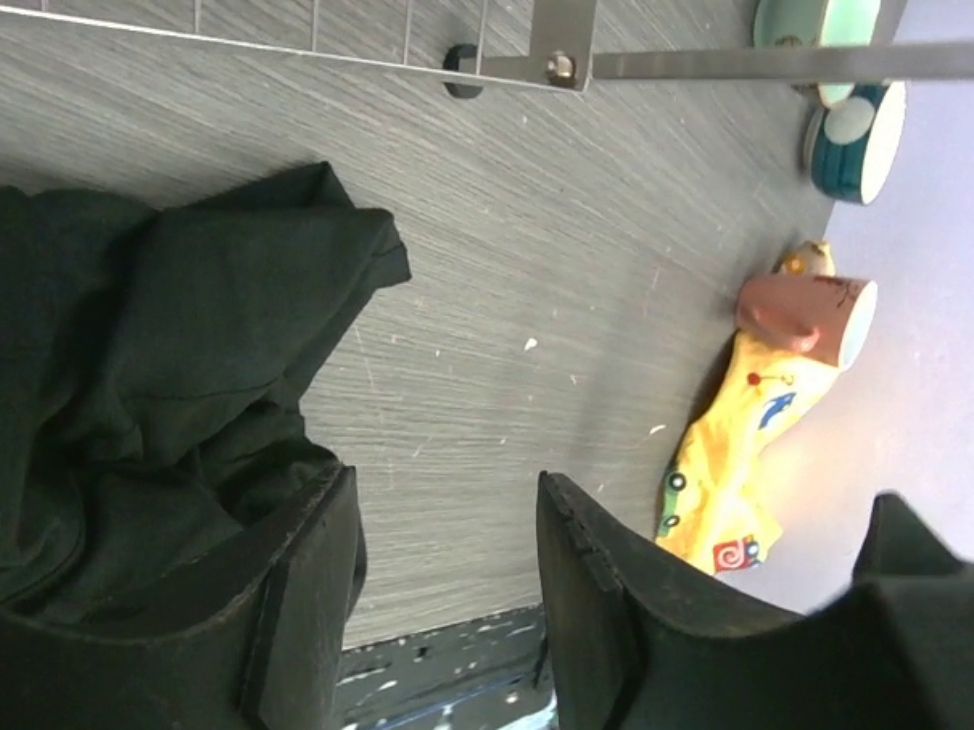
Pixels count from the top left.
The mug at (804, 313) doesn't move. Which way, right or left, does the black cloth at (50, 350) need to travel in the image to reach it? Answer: right
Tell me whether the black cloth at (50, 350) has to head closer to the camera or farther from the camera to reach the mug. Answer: farther
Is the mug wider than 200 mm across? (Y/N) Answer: N
